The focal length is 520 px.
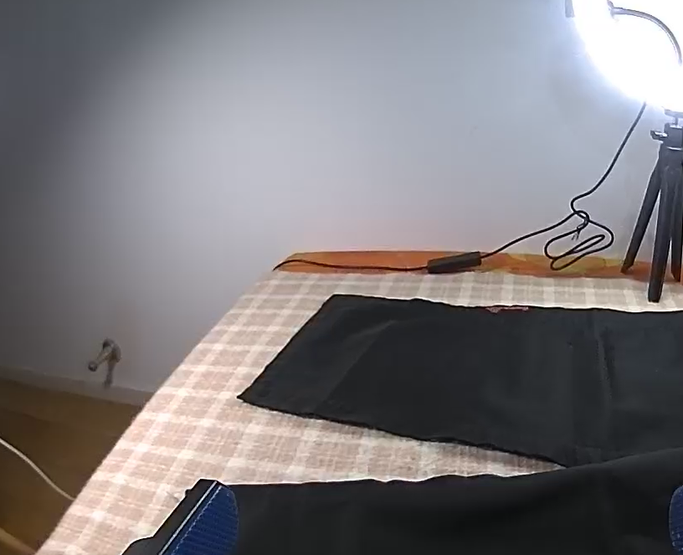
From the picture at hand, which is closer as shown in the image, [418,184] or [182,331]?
[418,184]

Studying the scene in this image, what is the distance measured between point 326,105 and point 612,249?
38.5 cm

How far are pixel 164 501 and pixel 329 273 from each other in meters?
0.370

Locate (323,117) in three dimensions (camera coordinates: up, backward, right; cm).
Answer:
(19.4, -61.1, -2.8)

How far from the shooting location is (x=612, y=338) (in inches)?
16.68

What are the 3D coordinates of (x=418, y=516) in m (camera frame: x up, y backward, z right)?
(-0.138, -0.273, 0.040)

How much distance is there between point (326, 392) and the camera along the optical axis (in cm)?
41.3

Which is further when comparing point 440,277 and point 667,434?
point 440,277

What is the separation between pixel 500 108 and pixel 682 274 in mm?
304

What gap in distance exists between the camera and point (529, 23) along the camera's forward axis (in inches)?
19.24

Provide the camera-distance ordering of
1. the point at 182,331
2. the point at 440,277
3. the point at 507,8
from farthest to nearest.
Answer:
the point at 182,331 > the point at 440,277 > the point at 507,8

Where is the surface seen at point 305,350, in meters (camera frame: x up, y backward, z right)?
(-0.067, -0.483, -0.035)

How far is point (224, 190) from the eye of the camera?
70.1cm

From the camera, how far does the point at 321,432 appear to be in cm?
37.3

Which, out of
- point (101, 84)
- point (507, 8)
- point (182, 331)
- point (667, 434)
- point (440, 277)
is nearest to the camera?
point (667, 434)

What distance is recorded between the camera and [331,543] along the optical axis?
0.883 ft

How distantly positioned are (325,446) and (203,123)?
482 millimetres

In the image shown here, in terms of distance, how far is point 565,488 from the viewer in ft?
0.853

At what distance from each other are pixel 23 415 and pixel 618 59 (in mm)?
1285

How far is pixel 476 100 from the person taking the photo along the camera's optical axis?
0.547 metres

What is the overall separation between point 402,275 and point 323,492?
0.342 metres

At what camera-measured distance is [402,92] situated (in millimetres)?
570
